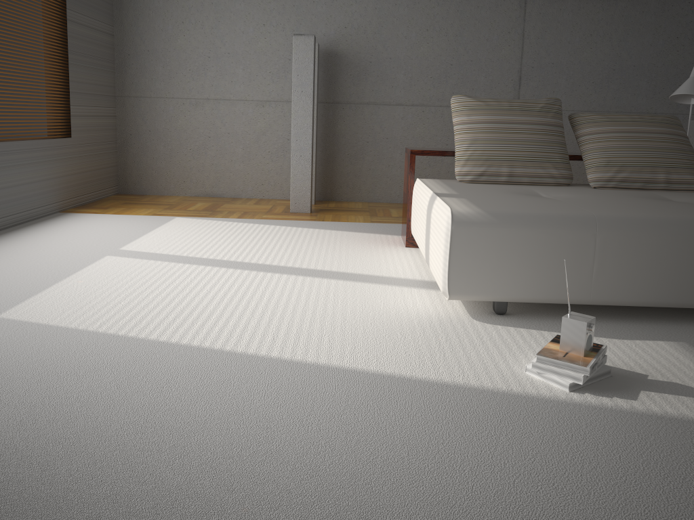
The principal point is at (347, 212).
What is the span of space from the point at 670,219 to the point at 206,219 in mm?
3725

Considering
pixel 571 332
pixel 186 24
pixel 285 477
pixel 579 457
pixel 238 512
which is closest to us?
pixel 238 512

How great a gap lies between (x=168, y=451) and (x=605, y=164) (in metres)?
3.30

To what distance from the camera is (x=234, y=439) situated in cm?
171

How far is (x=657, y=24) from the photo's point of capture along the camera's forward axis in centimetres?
644

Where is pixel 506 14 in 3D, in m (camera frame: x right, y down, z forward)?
(1.72, -2.13, 6.44)

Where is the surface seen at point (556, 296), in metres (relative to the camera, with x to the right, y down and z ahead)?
(0.98, 0.40, 2.80)

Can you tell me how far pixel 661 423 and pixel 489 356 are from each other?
66 centimetres

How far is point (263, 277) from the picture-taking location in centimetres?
344

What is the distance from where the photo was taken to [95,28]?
19.9 feet

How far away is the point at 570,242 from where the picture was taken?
2.76m

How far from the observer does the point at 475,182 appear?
13.1 feet

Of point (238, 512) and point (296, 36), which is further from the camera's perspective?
point (296, 36)

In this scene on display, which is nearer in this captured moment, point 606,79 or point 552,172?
point 552,172

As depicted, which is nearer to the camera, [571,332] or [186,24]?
[571,332]

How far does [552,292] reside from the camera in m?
2.80

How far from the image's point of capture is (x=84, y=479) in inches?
59.2

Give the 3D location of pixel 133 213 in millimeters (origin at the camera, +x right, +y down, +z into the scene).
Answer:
(-1963, 14, 5500)

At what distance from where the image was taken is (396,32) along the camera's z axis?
255 inches

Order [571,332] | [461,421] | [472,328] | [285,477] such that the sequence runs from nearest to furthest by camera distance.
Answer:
[285,477] → [461,421] → [571,332] → [472,328]

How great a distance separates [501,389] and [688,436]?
22.5 inches

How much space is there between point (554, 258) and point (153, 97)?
203 inches

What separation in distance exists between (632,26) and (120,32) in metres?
5.53
